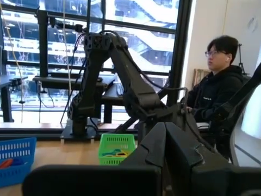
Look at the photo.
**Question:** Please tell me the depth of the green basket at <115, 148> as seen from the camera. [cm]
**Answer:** The depth is 64.1 cm.

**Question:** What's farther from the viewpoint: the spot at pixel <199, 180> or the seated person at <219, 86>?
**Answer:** The seated person at <219, 86> is more distant.

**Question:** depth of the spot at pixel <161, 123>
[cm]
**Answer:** It's roughly 10.1 cm from the lens.

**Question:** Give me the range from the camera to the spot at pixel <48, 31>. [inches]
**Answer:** It's 46.0 in away.

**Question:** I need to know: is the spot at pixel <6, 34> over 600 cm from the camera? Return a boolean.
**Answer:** false

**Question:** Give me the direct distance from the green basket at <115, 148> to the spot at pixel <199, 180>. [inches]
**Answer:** Around 24.2 in, point to point.

